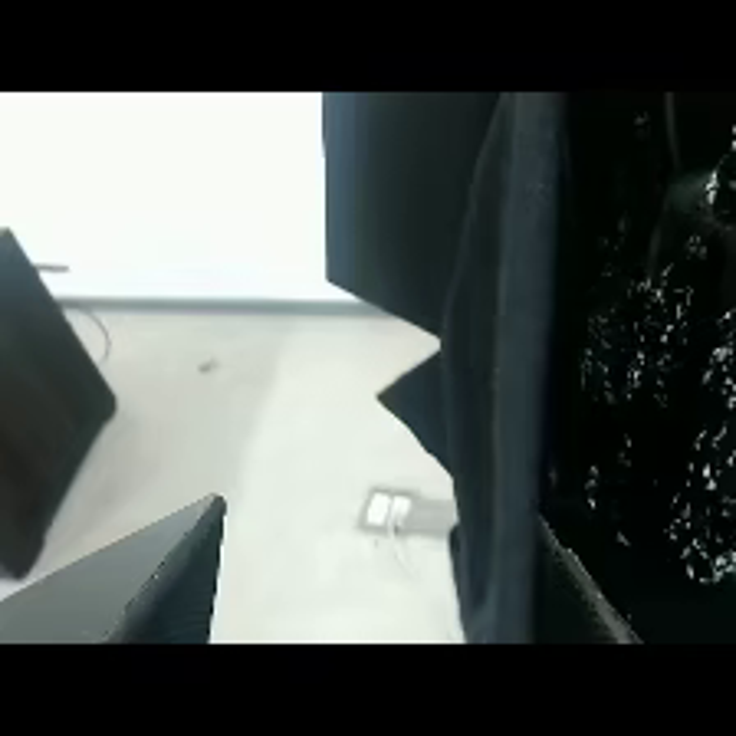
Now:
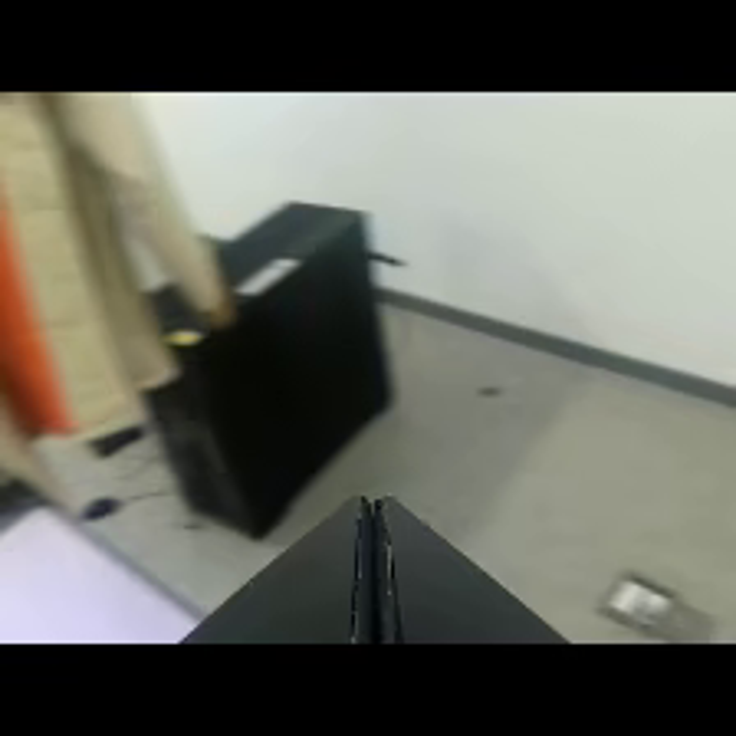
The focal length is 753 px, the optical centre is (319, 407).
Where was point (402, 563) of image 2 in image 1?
on the gripper
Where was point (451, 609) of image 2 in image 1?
on the gripper
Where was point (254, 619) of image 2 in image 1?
on the gripper
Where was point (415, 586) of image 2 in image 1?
on the gripper
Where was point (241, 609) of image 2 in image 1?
on the gripper
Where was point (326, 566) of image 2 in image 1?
on the gripper
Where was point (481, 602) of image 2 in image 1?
on the gripper
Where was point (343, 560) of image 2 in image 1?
on the gripper
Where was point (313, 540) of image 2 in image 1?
on the gripper
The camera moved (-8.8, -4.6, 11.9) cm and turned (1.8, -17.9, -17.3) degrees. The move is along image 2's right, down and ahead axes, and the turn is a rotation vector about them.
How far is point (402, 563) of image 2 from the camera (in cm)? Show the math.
Match in image 1: it moves with the camera, so can't triangulate
Depth by eye ~ 13.0 cm
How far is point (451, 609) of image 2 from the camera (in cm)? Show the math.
Match in image 1: it moves with the camera, so can't triangulate
Depth by eye ~ 10.9 cm
